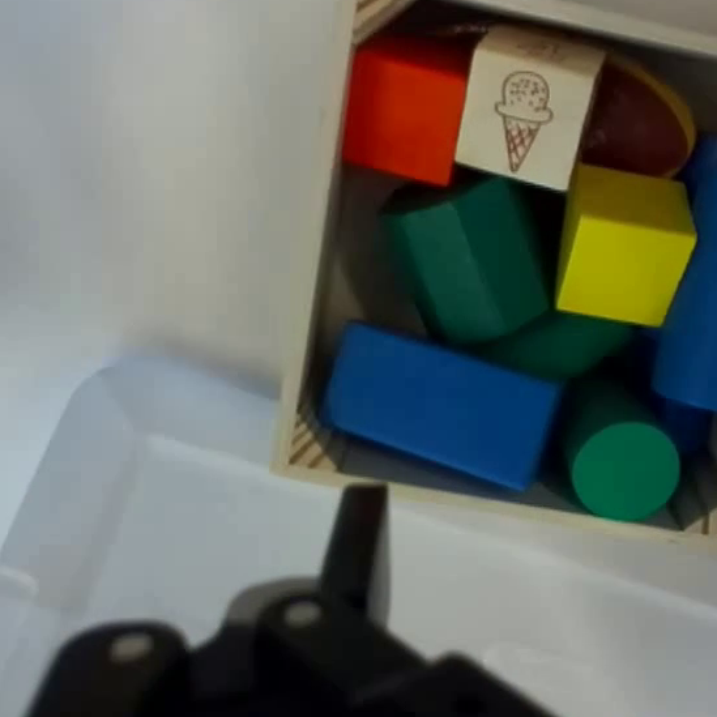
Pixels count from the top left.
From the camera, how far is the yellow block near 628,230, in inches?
The distance from the camera to the yellow block near 628,230 is 9.4 in.
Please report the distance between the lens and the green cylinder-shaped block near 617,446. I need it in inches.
The camera depth at the green cylinder-shaped block near 617,446 is 10.1 in.
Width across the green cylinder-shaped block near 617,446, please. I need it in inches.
In reality, the green cylinder-shaped block near 617,446 is 1.1 in wide.
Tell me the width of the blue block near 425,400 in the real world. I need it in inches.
The blue block near 425,400 is approximately 1.2 in in width.
